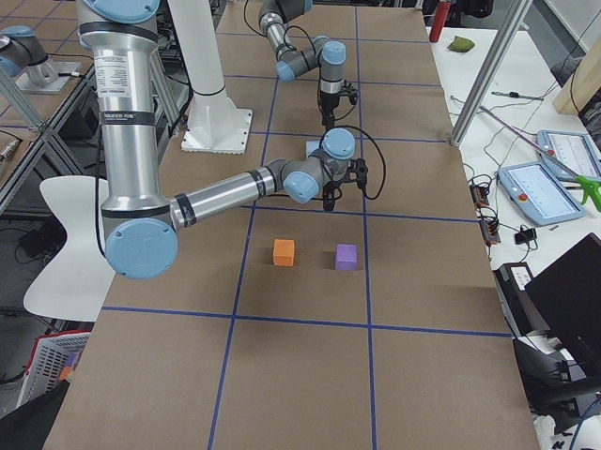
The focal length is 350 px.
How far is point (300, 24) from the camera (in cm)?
200.7
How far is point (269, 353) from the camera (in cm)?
95.8
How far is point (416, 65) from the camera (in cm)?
178.5
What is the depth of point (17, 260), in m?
1.935
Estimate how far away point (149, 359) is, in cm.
95.2
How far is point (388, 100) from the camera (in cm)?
161.4
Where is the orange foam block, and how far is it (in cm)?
(284, 250), 107.4 cm
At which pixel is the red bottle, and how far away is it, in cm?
(441, 14), 197.0 cm
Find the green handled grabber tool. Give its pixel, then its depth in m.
(592, 187), 1.321 m
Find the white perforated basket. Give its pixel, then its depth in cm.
(50, 352), 163.4 cm
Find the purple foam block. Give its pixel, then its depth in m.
(346, 253), 1.073 m
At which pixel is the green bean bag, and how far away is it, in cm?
(459, 44), 204.3 cm
